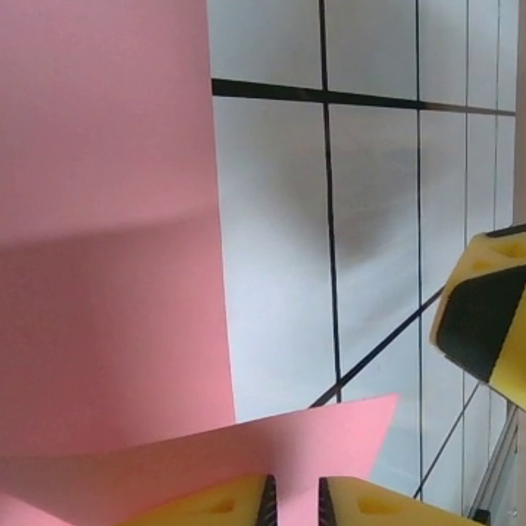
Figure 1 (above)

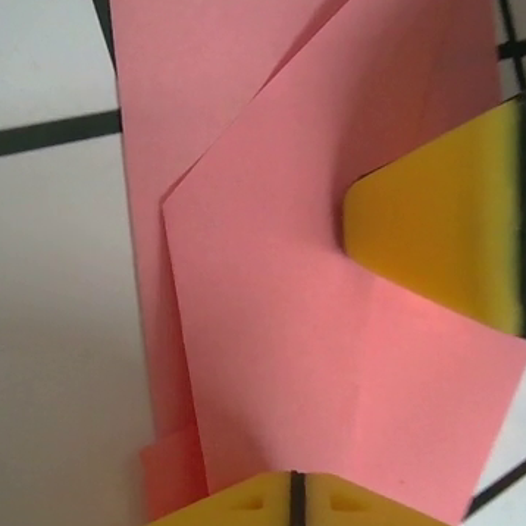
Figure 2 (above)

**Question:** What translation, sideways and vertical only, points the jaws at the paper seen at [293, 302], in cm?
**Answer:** left by 0.1cm; up by 2.0cm

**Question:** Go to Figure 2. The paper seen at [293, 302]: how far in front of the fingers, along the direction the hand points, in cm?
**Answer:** 3.1cm

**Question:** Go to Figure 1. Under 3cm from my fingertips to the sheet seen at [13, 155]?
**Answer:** no

